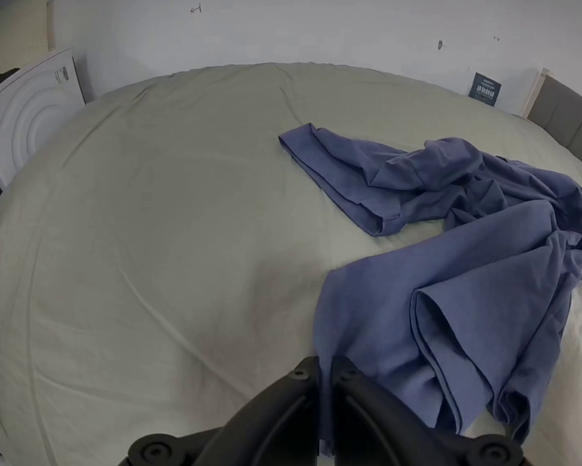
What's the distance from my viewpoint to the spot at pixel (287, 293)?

~14.9cm.

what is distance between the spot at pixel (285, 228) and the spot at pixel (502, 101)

~136.4cm.

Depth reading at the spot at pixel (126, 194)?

~22.1cm.

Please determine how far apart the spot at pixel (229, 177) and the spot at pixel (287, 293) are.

~13.5cm.

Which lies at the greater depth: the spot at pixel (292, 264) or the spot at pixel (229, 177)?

The spot at pixel (229, 177).

